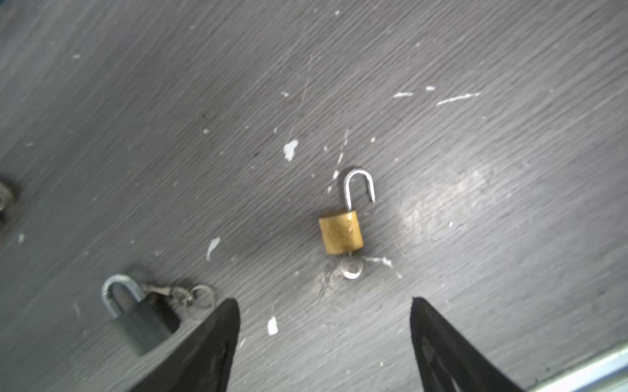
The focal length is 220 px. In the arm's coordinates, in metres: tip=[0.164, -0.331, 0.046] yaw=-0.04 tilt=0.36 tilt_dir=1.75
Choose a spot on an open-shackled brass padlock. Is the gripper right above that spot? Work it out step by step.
Open-shackled brass padlock: at (341, 233)
Going straight down, the gripper lands at: (325, 270)
Error right in the image ≈ 0.010 m
Error up in the image ≈ 0.025 m
Image right, in the arm's axes = (cos(yaw), sin(yaw)) = (cos(-0.04), sin(-0.04)) = (0.999, -0.040)
Image up, in the arm's axes = (-sin(yaw), cos(yaw)) = (0.040, 0.999)
Move = error right × image right + error up × image up = 0.010 × (0.999, -0.040) + 0.025 × (0.040, 0.999) = (0.011, 0.025) m
New position = tip + move = (0.164, -0.331) + (0.011, 0.025) = (0.175, -0.306) m
Length of the move = √(0.011² + 0.025²) = 0.027 m
Lined up (within 0.02 m)? 0.027 ≥ 0.02, so no
